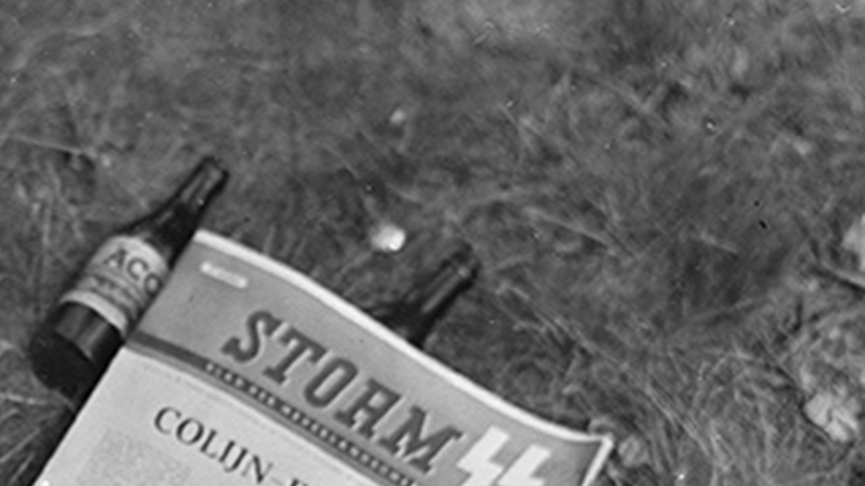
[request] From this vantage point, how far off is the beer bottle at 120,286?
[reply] 189.4 centimetres
